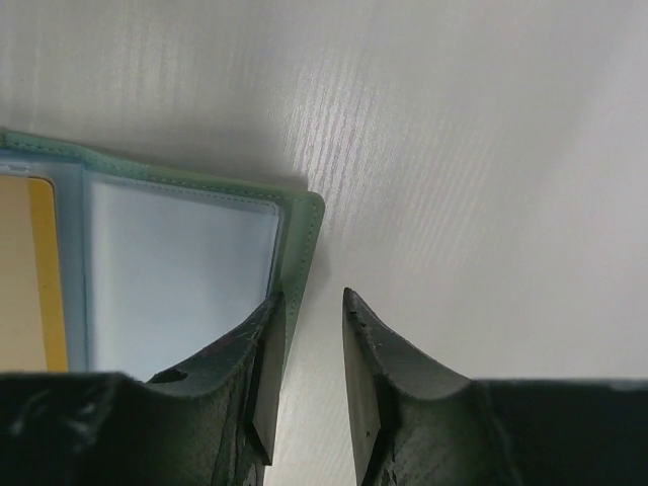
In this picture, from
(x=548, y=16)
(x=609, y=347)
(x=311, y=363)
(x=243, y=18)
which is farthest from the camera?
(x=609, y=347)

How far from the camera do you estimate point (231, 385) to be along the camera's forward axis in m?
0.07

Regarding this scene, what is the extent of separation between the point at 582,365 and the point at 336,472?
153 mm

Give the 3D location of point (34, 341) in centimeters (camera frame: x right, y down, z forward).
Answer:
(-10.3, 3.4, 13.9)

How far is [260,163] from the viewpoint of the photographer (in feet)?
0.46

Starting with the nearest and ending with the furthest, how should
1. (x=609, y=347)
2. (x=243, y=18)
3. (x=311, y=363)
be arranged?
(x=243, y=18) → (x=311, y=363) → (x=609, y=347)

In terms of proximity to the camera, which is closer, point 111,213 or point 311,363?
point 111,213

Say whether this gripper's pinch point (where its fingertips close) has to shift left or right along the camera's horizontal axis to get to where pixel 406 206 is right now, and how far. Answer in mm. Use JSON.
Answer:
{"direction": "right", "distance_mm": 37}

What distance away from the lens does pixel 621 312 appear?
21.5 centimetres

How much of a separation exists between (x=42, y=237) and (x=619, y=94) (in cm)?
22.2

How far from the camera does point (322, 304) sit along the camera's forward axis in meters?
0.17

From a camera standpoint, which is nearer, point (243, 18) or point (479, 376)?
point (243, 18)

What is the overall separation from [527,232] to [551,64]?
2.73 inches

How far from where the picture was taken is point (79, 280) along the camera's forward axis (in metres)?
0.14

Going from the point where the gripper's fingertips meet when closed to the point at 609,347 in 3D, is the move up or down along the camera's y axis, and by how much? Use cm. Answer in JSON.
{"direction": "down", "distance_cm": 3.8}

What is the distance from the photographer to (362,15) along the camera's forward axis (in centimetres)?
12.8

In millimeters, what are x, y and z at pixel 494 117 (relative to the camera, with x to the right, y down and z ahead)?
(66, -50, 152)

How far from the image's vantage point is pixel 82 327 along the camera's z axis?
0.479 feet

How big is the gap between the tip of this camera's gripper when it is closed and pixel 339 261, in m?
0.02

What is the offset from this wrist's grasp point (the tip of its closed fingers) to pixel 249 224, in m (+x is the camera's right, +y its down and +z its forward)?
(-0.023, -0.028, -0.004)

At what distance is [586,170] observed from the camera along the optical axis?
172 millimetres

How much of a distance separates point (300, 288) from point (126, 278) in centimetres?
6.5

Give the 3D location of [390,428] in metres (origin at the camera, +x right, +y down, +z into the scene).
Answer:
(0.009, 0.025, 0.055)

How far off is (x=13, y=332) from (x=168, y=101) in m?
0.10

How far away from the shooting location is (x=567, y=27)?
0.473ft

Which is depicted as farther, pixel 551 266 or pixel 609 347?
pixel 609 347

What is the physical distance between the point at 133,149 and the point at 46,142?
0.03 meters
